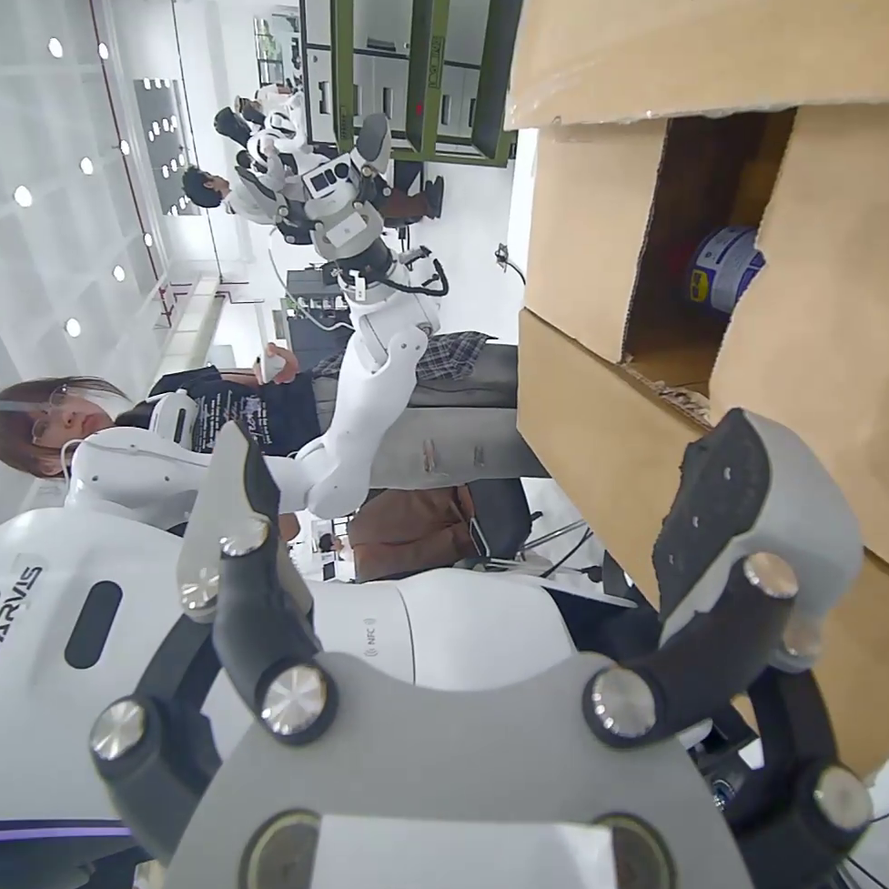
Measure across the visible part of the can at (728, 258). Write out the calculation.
Actual size ≈ 5.5 cm
Edges: (698, 303), (750, 228)
Size in pixels = sqrt((750 - 698)^2 + (303 - 228)^2) = 91 px
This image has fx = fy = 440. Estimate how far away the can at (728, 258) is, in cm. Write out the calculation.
Distance = focal length * actual size / size in pixels = 440 * 5.5 / 91 = 26.6 cm
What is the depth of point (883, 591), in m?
0.123
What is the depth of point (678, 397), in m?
0.207
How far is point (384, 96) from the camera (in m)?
1.687
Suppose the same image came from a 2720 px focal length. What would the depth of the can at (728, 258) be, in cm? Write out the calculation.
Distance = focal length * actual size / size in pixels = 2720 * 5.5 / 91 = 164.4 cm
